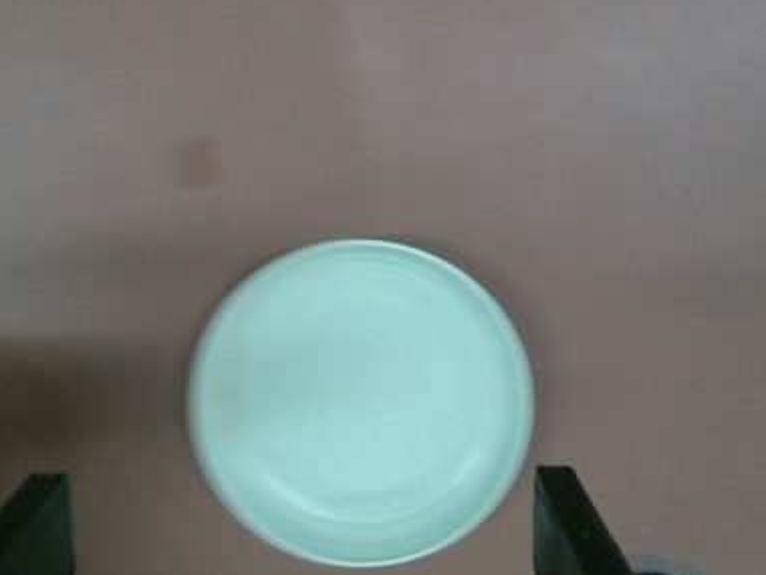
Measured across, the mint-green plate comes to 8.1 in.
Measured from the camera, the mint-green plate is 18.8 in away.
